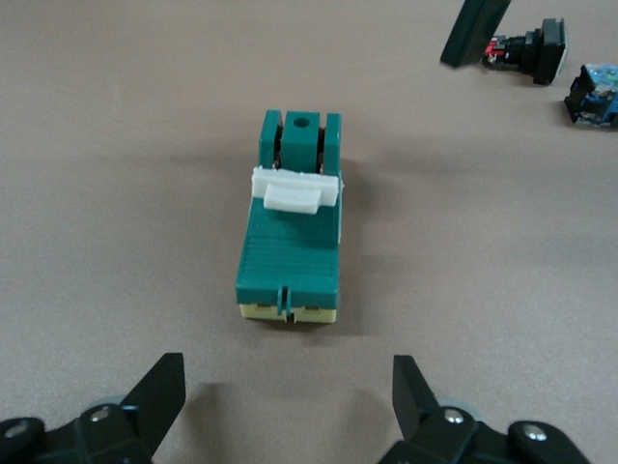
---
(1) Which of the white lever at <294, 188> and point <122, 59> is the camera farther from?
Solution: point <122, 59>
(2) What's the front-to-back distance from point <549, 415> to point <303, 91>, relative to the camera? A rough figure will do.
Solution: 0.15 metres
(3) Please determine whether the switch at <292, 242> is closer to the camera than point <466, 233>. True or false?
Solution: true
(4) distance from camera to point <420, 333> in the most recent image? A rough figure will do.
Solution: 0.17 metres
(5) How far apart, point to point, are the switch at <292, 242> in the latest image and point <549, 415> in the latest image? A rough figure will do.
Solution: 0.13 metres
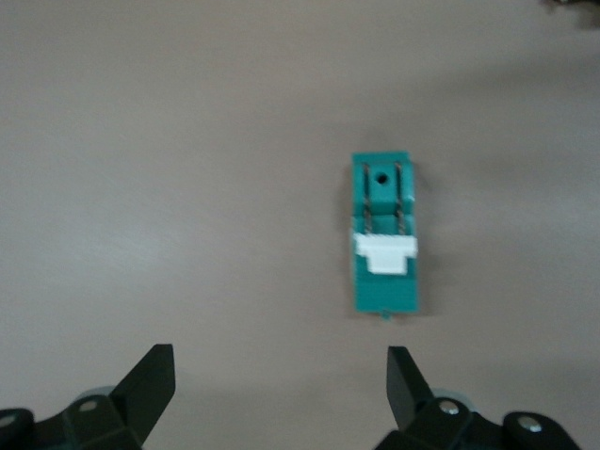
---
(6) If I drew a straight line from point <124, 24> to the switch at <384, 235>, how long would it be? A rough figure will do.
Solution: 0.34 metres
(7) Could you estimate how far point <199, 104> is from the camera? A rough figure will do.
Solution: 0.34 metres
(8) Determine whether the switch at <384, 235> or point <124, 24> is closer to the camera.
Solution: the switch at <384, 235>
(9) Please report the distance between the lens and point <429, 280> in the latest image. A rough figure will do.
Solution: 0.28 metres
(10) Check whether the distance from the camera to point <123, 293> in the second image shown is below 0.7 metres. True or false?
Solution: true
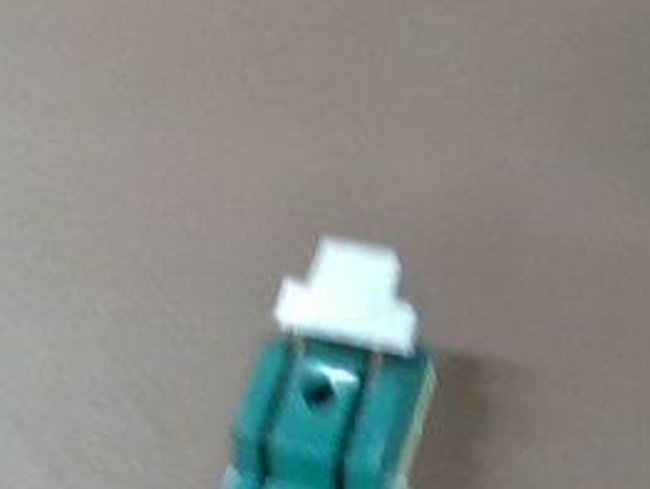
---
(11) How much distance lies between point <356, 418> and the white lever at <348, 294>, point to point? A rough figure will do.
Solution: 0.03 metres
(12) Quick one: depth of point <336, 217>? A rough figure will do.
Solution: 0.34 metres
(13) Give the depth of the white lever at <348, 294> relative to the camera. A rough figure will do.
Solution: 0.27 metres
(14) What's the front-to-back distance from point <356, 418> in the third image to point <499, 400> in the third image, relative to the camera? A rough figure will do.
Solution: 0.05 metres
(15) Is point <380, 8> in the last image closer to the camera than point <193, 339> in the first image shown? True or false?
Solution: false
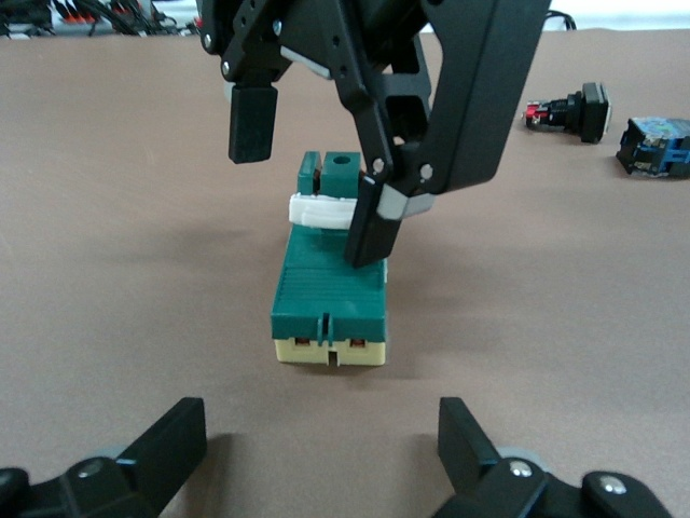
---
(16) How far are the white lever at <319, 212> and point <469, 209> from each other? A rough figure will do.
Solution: 0.12 metres
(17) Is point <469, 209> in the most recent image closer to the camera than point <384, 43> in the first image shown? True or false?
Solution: true
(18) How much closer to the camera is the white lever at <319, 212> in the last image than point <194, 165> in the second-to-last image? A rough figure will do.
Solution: 0.18 metres
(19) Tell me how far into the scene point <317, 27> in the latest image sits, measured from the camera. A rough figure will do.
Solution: 0.15 metres
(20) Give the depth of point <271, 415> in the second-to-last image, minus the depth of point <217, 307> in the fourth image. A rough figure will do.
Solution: 0.06 metres
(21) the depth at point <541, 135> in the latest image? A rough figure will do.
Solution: 0.35 metres
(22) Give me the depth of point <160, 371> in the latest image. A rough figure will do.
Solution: 0.17 metres
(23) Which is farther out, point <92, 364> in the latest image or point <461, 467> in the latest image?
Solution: point <92, 364> in the latest image
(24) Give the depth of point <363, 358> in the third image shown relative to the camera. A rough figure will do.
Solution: 0.26 metres
